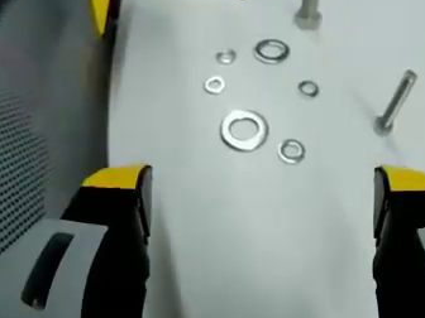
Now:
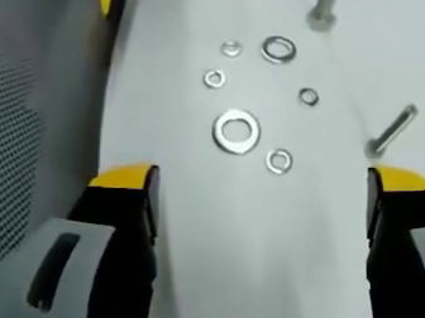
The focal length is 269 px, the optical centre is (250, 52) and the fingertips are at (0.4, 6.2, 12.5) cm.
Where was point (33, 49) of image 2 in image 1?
[33, 75]
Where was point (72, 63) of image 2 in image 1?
[72, 86]
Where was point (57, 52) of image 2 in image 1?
[57, 76]
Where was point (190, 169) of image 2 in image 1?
[198, 171]
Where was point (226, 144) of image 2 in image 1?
[235, 142]
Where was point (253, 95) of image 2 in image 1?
[254, 95]
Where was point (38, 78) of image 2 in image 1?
[39, 103]
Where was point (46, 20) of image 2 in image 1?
[43, 47]
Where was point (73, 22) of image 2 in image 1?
[69, 50]
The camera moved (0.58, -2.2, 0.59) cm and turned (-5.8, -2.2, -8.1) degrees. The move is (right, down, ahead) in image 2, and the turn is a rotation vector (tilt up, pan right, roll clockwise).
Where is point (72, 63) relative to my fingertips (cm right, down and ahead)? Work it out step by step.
Same point in image 1: (72, 86)
Lens distortion: large, but it has little effect on this depth
With the camera's turn undone = (72, 86) rotated by (5.8, 2.2, 8.1) degrees = (86, 34)
Parallax in y = 34 - 63 = -29 px
Pixels from centre = 34 - 52 = -18 px
Depth = (focal length * move down - pixels from centre * move ahead) / parallax = (269 * (-2.2) - (-18) * 0.59) / (-29) = (-591.8 - (-10.62)) / (-29) = -581.18 / (-29) = 20.0 cm
Right of the camera: about -15.7 cm
Down from the camera: about 1.0 cm
From the fingertips = (right, down, depth) - fingertips = (-15.7, 1.0, 20.0) - (0.4, 6.2, 12.5) = (-16.1, -5.2, 7.5) cm
Between the fingers? no
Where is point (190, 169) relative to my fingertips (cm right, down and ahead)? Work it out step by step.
Same point in image 1: (198, 171)
Lens distortion: large, but it has little effect on this depth
With the camera's turn undone = (198, 171) rotated by (5.8, 2.2, 8.1) degrees = (197, 132)
Parallax in y = 132 - 169 = -37 px
Pixels from centre = 132 - 52 = 80 px
Depth = (focal length * move down - pixels from centre * move ahead) / parallax = (269 * (-2.2) - 80 * 0.59) / (-37) = (-591.8 - 47.2) / (-37) = -639 / (-37) = 17.3 cm
Right of the camera: about -4.2 cm
Down from the camera: about 8.2 cm
From the fingertips = (right, down, depth) - fingertips = (-4.2, 8.2, 17.3) - (0.4, 6.2, 12.5) = (-4.6, 2.0, 4.8) cm
Between the fingers? no
